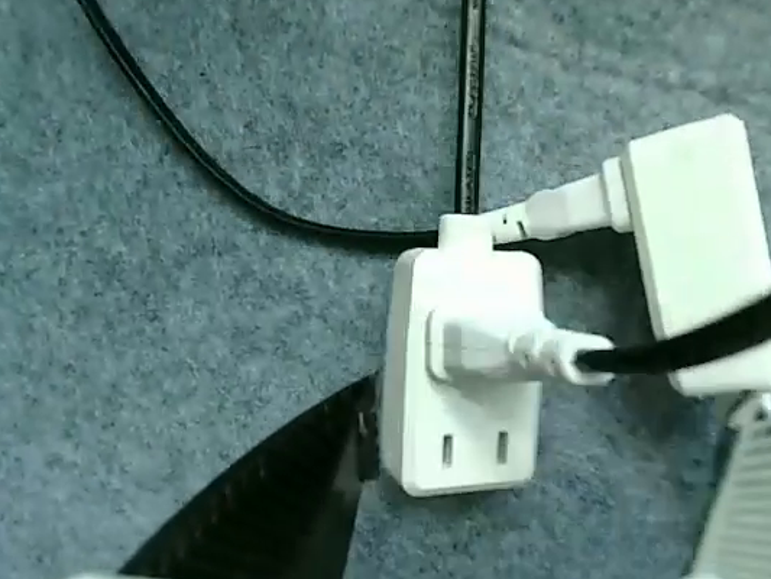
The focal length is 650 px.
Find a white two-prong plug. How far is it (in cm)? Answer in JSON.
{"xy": [475, 345], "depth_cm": 11.7}
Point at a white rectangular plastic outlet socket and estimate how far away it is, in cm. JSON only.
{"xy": [462, 439], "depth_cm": 12.9}
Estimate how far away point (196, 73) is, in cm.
16.0
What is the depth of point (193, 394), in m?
0.170
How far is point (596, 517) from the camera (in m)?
0.147
